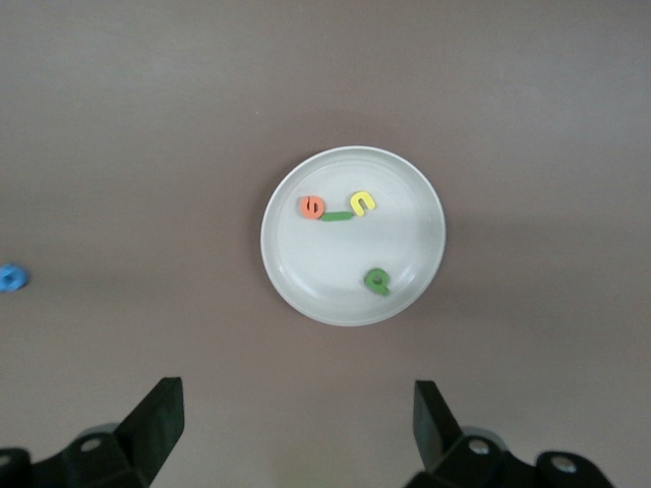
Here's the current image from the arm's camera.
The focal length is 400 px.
Estimate the vertical offset, in the gripper's own frame, from the end-effector axis to the plate seen at (305, 264). I need it in cm.

0.4 up

Along the tool's pointing axis, how far past the tip is the plate seen at (305, 264), in cm?

29.0

